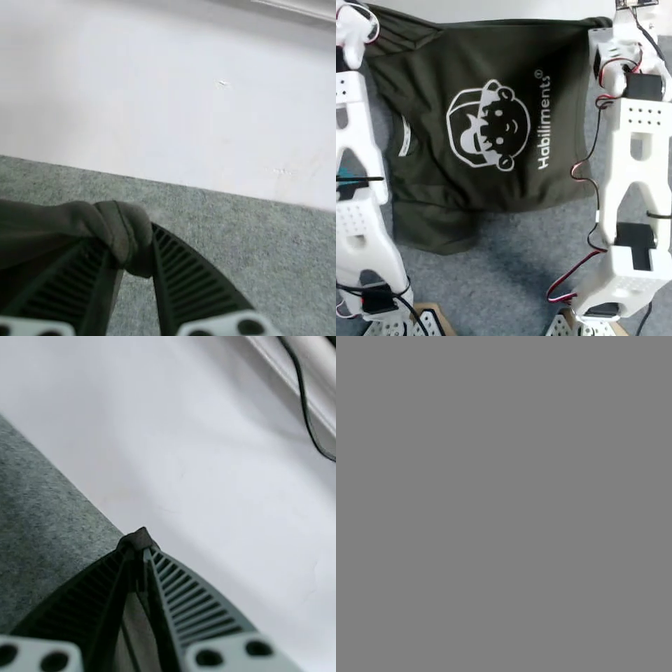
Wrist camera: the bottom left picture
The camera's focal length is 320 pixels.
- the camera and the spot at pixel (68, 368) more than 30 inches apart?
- No.
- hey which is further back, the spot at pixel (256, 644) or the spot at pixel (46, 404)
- The spot at pixel (46, 404).
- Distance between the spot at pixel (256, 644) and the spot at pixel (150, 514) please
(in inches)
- About 10.7 inches.
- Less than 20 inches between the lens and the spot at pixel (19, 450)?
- Yes.
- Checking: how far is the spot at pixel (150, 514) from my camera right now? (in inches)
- About 13.6 inches.
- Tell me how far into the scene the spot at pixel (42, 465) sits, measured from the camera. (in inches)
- About 12.4 inches.
